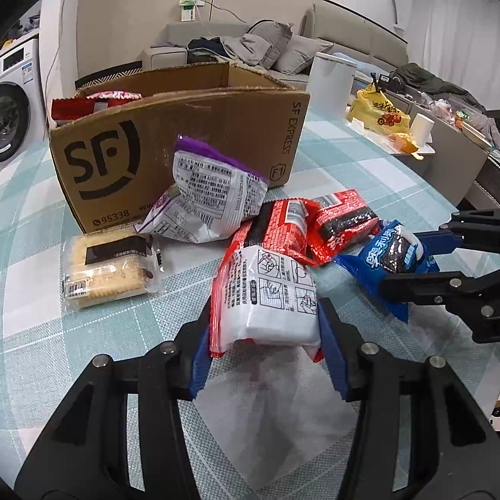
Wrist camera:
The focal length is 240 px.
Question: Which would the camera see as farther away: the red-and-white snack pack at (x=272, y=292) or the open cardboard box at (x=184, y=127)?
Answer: the open cardboard box

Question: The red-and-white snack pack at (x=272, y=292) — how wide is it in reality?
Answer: approx. 4.8 cm

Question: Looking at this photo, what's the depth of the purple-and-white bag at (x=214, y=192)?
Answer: approx. 18.8 cm

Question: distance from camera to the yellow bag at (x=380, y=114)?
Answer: approx. 92.3 cm

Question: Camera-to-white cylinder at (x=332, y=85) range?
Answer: approx. 79.3 cm

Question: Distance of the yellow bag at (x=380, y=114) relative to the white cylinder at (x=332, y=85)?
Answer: approx. 30.3 cm

